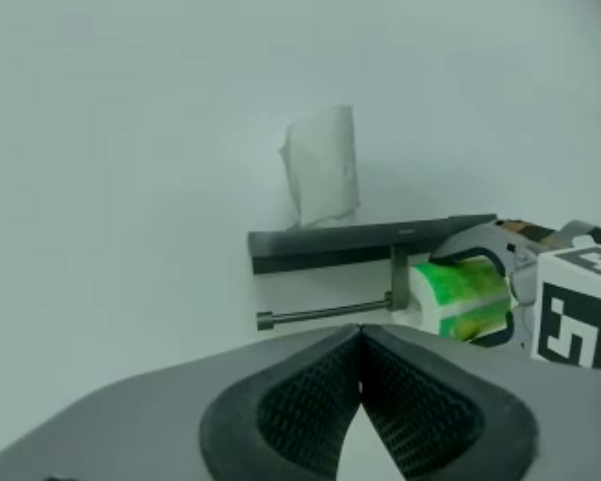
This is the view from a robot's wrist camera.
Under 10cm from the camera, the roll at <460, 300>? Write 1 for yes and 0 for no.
0
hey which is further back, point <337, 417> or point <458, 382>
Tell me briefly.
Point <337, 417> is further.
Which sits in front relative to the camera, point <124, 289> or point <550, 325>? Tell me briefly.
Point <550, 325> is closer to the camera.
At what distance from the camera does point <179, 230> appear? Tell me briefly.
It's 30.7cm away.
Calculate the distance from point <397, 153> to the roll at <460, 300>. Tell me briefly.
About 21.4cm apart.
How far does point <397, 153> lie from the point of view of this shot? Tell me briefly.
It's 34.9cm away.
